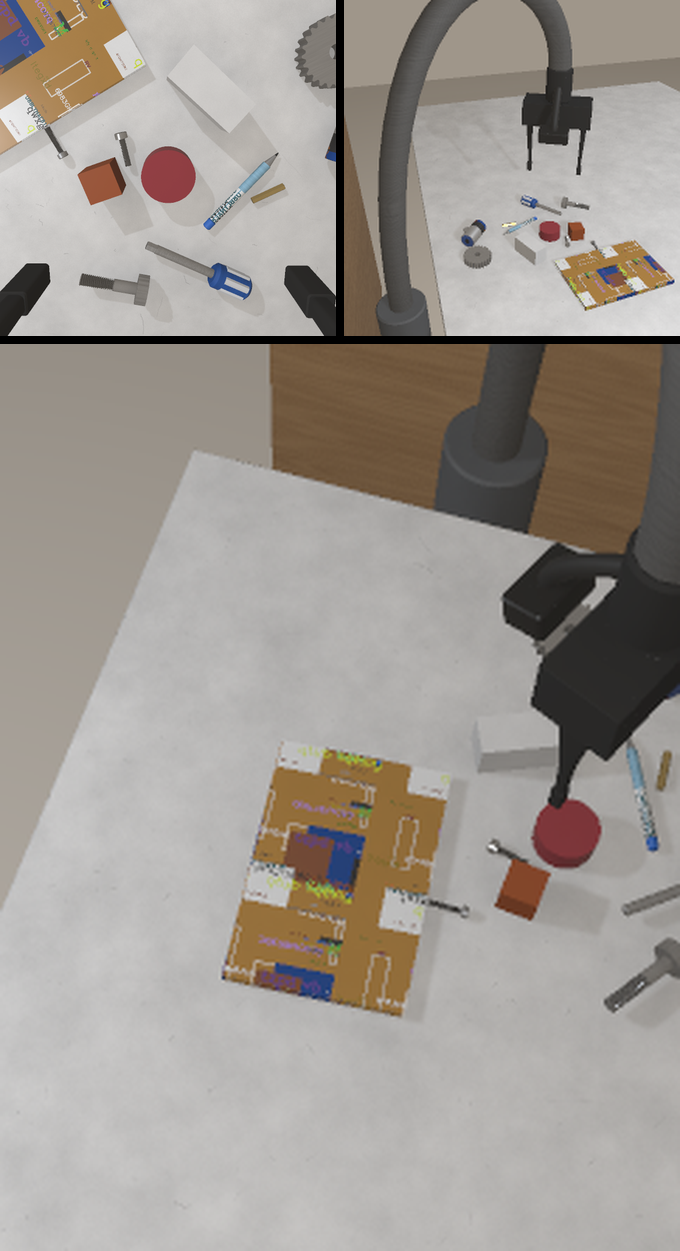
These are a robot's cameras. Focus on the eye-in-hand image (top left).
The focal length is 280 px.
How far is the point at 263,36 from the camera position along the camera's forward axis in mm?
249

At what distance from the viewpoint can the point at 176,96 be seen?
259 mm

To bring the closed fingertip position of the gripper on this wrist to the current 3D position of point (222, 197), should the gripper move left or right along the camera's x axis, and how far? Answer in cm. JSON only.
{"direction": "right", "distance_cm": 5.5}

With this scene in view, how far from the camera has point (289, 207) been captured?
285 millimetres

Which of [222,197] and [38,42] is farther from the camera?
[222,197]

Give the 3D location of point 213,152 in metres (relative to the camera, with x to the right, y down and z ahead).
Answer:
(0.044, -0.015, 0.271)

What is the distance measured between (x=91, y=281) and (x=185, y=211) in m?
0.114

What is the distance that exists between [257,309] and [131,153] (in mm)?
218

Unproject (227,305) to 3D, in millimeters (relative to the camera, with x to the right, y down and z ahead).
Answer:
(64, 150, 309)

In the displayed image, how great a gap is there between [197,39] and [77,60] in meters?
0.106

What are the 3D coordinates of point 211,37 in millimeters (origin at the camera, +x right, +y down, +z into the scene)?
(38, -114, 249)

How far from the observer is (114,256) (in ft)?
0.962

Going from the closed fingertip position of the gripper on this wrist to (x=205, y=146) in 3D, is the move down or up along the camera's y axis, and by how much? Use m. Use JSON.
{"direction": "up", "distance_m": 0.063}

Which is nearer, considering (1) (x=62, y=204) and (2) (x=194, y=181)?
(2) (x=194, y=181)

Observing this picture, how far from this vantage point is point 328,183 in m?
0.281

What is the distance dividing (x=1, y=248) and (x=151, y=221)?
15.6 cm

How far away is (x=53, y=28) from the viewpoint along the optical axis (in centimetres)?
23.6

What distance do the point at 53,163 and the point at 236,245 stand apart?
199 mm

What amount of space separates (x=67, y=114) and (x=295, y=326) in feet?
1.080

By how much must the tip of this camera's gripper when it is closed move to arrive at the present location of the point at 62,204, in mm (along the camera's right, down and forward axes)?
(-103, -6, 165)

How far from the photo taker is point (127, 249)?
292 millimetres

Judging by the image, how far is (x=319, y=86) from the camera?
258mm

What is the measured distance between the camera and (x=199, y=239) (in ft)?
0.955

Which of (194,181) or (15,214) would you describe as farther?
(15,214)

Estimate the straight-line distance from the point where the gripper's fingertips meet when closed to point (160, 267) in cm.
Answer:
19.3
